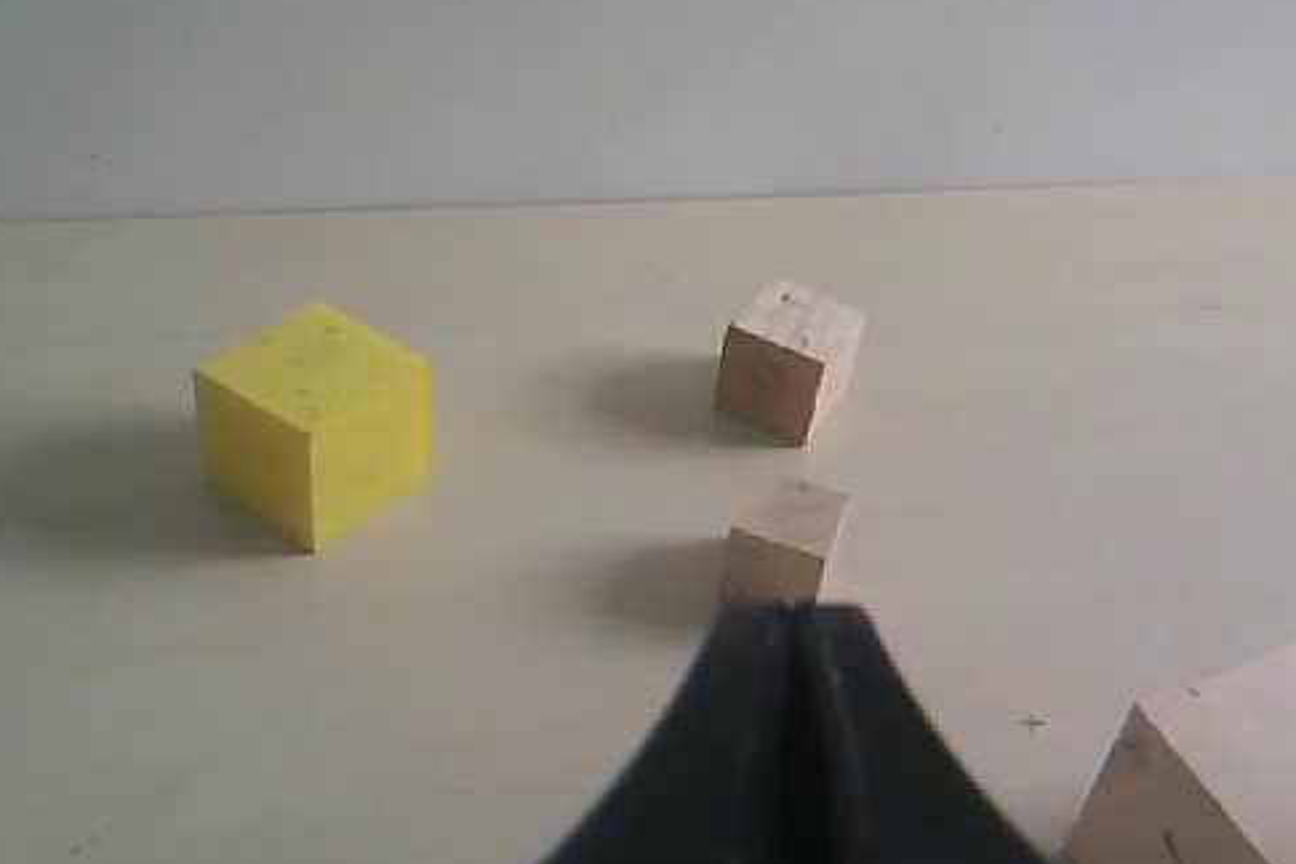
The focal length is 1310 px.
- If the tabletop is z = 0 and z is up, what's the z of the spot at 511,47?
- 93 mm
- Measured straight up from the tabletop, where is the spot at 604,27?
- 105 mm
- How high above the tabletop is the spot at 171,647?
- 0 mm
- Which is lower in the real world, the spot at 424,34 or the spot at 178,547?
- The spot at 178,547
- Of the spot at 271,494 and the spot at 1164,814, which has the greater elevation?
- The spot at 1164,814
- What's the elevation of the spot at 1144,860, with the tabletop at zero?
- 39 mm
